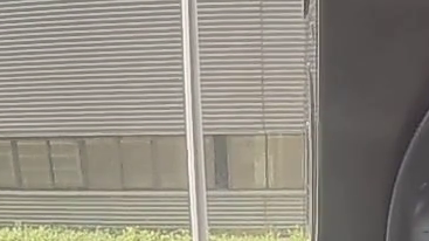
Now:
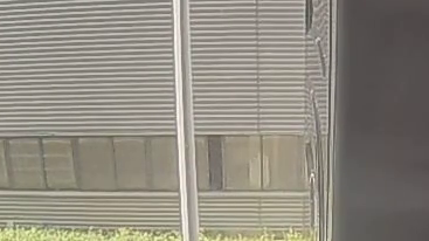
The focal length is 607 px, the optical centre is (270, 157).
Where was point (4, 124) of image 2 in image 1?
[45, 102]
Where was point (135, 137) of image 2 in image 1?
[159, 112]
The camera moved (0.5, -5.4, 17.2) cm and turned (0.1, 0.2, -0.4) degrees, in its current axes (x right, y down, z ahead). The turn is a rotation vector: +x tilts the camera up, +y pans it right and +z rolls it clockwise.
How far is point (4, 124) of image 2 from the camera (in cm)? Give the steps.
Same point in image 1: (45, 102)
Lens distortion: too large to triangulate
Depth by eye ≈ 100.0 cm
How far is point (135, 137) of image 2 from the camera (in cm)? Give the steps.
Same point in image 1: (159, 112)
Lens distortion: small
Without the rotation = (159, 112) rotated by (-0.1, -0.2, 0.4) degrees = (157, 112)
Shift in y = 112 - 137 = -25 px
Pixels from centre = 112 - 157 = -45 px
Depth = (focal length × move down - pixels from centre × move ahead) / shift = (607 × (-5.4) - (-45) × 17.2) / (-25) = (-3277.8 - (-774)) / (-25) = -2503.8 / (-25) = 100.2 cm
